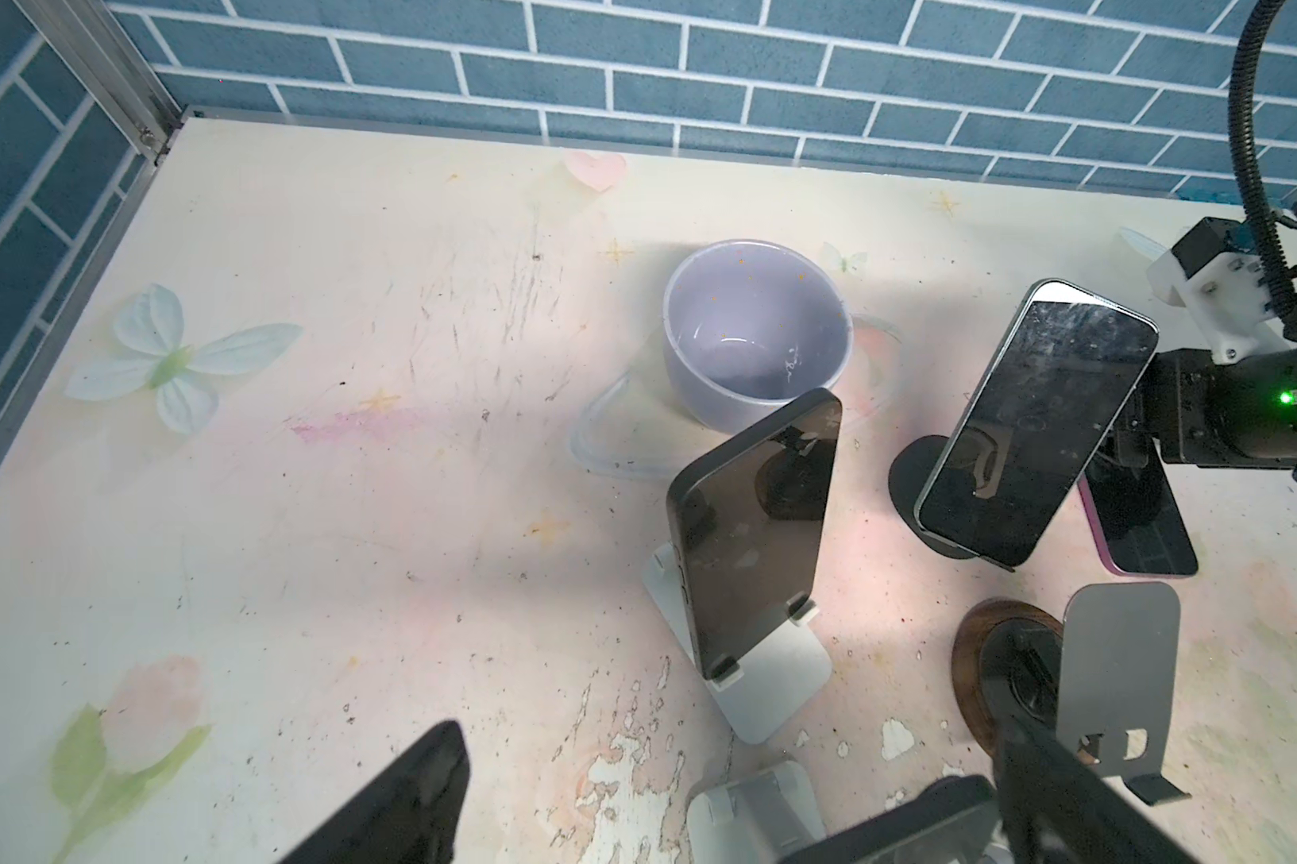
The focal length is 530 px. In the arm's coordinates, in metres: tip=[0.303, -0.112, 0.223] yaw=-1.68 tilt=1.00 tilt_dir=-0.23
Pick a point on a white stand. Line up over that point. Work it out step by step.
White stand: at (773, 687)
Where the gripper would land: (646, 758)
Error right in the picture ~ 0.068 m
Error up in the picture ~ 0.032 m
Picture right, in the arm's axes = (cos(yaw), sin(yaw)) = (cos(-1.68), sin(-1.68)) = (-0.109, -0.994)
Picture up, in the arm's axes = (-sin(yaw), cos(yaw)) = (0.994, -0.109)
Move = error right * picture right + error up * picture up = 0.068 * (-0.109, -0.994) + 0.032 * (0.994, -0.109) = (0.024, -0.071) m
Target = tip + move = (0.303, -0.112) + (0.024, -0.071) = (0.327, -0.183) m
Distance to move = sqrt(0.024**2 + (-0.071)**2) = 0.075 m
Already lined up (within 0.02 m)? 0.075 >= 0.02, so no
